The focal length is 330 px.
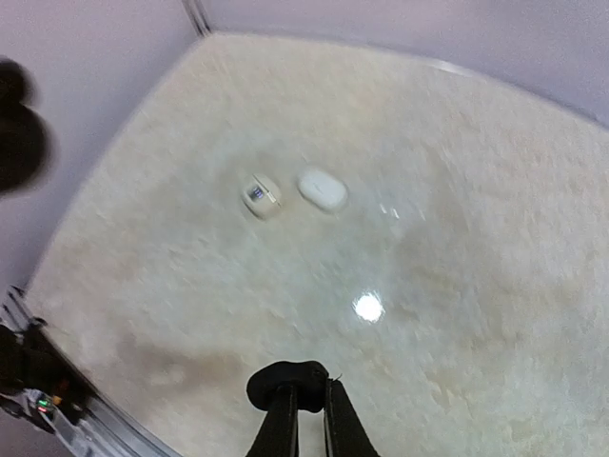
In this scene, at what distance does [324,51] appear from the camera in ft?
1.802

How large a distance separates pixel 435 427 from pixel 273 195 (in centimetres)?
33.6

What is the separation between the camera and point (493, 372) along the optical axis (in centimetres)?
29.6

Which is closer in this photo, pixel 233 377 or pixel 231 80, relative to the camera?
pixel 233 377

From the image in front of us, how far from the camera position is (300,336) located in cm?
35.0

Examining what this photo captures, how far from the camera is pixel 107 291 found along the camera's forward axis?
1.350 feet

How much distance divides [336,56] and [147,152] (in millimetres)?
379

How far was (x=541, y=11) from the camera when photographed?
33.1cm

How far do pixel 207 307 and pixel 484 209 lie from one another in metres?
0.372

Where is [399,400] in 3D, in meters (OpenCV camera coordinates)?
(0.100, 0.185, 0.303)

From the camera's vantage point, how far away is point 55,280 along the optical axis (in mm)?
436

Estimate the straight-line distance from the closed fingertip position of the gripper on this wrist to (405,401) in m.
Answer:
0.269

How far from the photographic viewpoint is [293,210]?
417 mm

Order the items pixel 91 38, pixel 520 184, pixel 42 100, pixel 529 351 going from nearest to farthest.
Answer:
pixel 529 351 < pixel 520 184 < pixel 42 100 < pixel 91 38

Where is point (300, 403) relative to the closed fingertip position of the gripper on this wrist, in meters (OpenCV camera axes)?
(-0.003, 0.004, 0.000)

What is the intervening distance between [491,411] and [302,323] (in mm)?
243

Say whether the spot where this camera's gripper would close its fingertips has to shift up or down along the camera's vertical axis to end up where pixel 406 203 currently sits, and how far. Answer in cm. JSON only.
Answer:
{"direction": "up", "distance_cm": 8.3}

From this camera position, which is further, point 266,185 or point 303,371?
point 266,185

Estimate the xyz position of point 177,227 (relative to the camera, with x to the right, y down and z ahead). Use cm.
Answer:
(-18.2, 0.0, 43.7)

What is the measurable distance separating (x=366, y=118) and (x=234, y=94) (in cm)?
24.0

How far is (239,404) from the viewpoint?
1.070 ft

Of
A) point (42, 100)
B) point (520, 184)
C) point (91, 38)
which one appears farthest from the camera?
point (91, 38)

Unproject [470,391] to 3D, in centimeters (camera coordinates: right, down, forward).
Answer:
(18.0, 18.0, 29.2)

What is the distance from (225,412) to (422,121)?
474 millimetres

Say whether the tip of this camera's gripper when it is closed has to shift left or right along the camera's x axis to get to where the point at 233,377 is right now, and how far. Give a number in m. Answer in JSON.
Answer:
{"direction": "left", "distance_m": 0.084}

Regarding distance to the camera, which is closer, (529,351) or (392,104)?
(529,351)

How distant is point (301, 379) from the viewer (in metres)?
0.093
